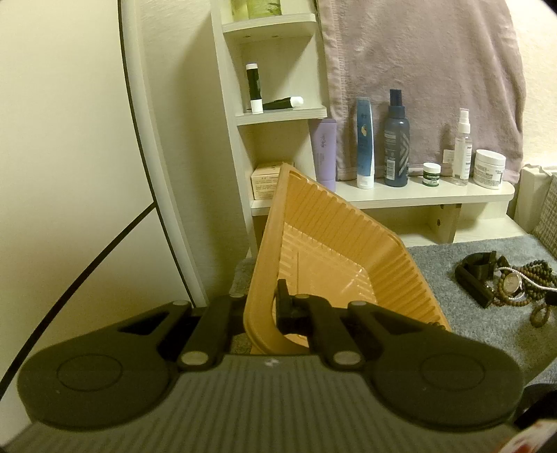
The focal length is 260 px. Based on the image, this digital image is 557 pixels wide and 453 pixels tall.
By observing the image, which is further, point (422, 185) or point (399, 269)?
point (422, 185)

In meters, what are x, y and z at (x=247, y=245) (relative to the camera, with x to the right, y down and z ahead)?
(-0.056, 0.051, 0.517)

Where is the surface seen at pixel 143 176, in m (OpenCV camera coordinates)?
(-0.219, -0.072, 0.386)

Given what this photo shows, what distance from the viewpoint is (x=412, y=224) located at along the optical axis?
0.45m

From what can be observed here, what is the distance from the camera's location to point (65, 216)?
0.22 meters

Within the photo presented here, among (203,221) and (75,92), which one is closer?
(75,92)

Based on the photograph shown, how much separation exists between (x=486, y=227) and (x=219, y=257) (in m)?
0.58

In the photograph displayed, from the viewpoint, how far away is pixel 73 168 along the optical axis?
236 mm

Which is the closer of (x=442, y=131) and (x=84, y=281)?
(x=84, y=281)

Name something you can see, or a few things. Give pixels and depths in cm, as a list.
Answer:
- orange tray [334, 236]: 36.0 cm

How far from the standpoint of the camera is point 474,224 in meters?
0.42

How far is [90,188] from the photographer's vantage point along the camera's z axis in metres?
0.27

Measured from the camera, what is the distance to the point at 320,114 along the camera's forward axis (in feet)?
0.98

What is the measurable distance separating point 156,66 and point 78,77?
0.550ft

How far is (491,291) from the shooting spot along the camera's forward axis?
244mm

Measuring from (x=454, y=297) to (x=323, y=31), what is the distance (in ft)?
1.39

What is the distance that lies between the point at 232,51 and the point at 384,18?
245 mm

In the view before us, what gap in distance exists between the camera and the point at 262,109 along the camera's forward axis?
341 millimetres
